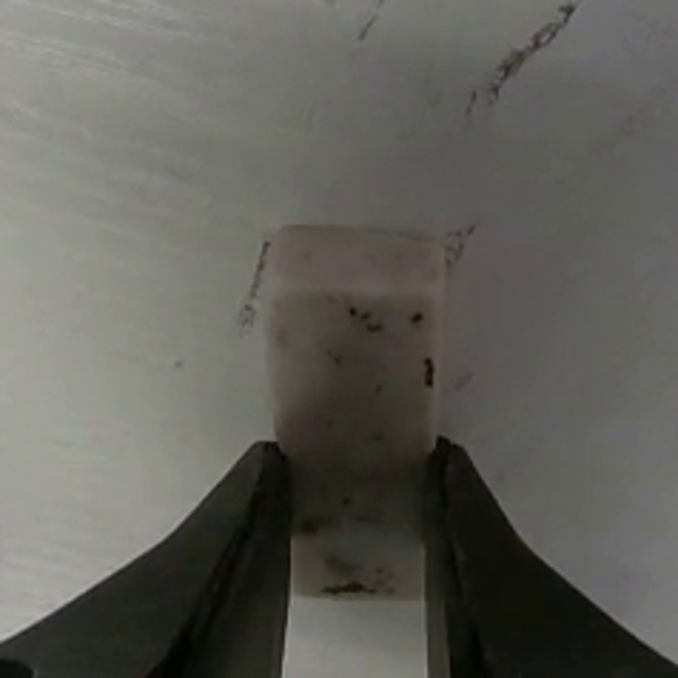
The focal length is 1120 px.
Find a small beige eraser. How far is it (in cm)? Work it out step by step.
Position in the image: (354, 297)
Edge pixels: (274, 408), (436, 416)
Size in the image = sqrt((436 - 274)**2 + (416 - 408)**2) = 162 px
Physical size ~ 2.0 cm
Depth = focal length * physical size / size in the image = 1120 * 2.0 / 162 = 13.8 cm
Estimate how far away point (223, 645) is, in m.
0.10
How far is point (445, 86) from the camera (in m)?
0.12
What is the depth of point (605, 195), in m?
0.13
